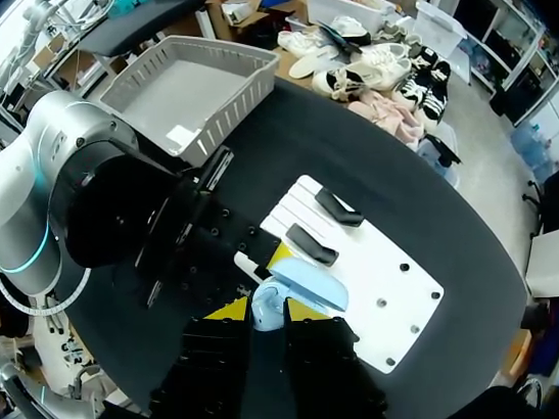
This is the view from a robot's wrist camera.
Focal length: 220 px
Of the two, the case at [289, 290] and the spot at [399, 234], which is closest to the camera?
The case at [289, 290].
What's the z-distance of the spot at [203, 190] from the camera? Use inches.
About 5 inches.
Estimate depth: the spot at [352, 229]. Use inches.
About 11 inches.
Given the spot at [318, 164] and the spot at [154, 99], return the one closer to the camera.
The spot at [318, 164].
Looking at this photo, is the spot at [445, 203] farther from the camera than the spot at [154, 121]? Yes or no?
No.
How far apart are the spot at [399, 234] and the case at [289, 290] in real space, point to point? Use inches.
About 10 inches.
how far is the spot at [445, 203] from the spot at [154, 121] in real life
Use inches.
About 23 inches.
